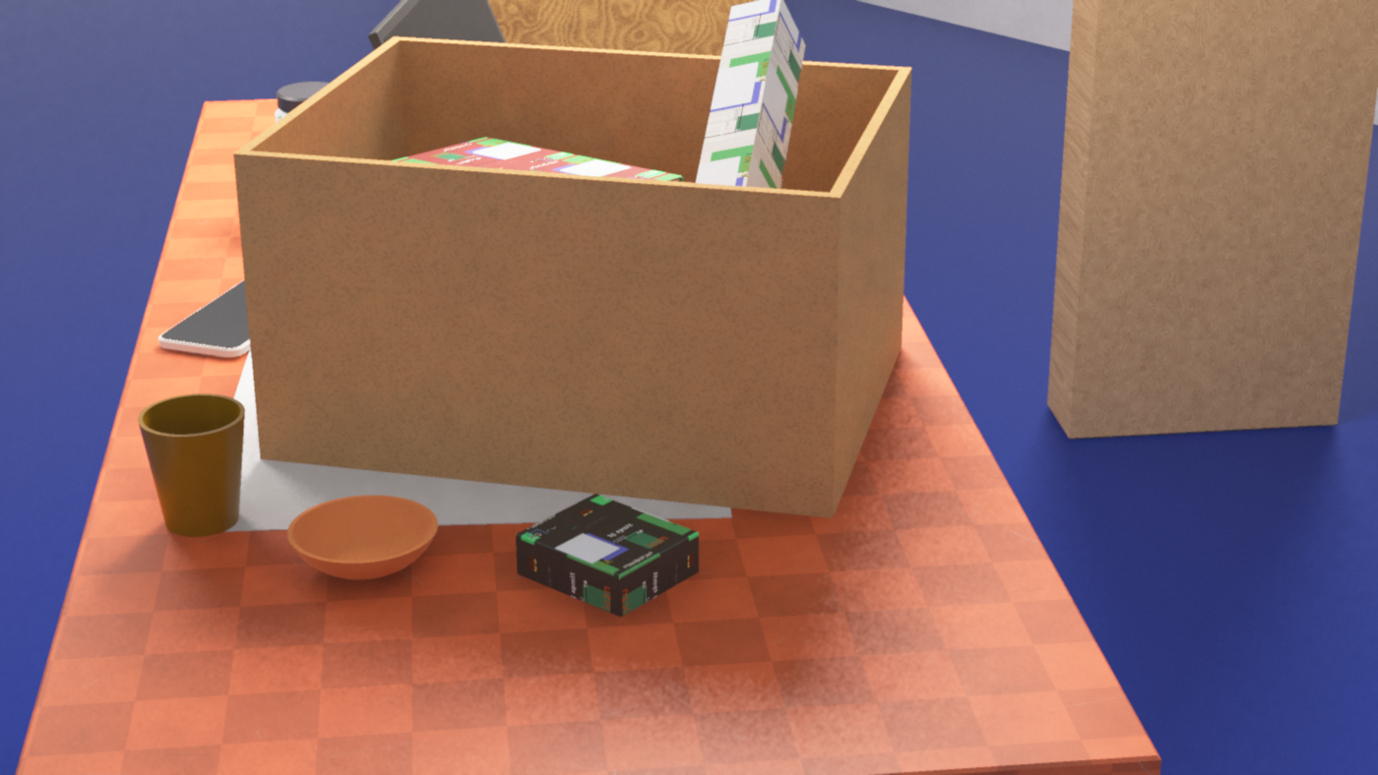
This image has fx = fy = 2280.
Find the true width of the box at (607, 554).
0.3 ft.

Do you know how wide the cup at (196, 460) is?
0.2 ft.

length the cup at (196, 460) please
0.3 ft.

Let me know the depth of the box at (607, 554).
4.5 ft.

